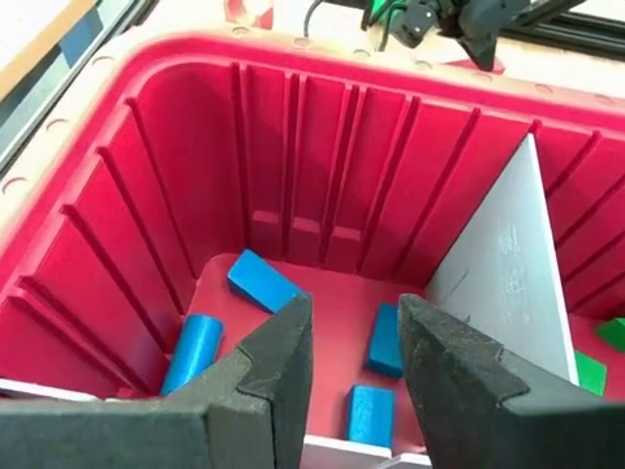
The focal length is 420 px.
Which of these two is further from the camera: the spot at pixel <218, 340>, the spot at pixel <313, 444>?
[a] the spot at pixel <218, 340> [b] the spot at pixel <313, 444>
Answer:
[a] the spot at pixel <218, 340>
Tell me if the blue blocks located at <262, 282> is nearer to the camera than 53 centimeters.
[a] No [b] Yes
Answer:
[b] Yes
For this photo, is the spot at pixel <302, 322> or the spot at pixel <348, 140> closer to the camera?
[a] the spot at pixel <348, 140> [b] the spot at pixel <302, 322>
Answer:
[b] the spot at pixel <302, 322>
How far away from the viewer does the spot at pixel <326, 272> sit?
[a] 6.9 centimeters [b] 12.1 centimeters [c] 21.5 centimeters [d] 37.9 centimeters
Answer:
[d] 37.9 centimeters
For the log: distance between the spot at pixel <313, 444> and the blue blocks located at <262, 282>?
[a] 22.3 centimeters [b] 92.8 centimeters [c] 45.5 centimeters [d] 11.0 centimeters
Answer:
[a] 22.3 centimeters
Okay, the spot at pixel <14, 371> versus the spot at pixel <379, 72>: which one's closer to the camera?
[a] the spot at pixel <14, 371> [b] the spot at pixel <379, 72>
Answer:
[a] the spot at pixel <14, 371>
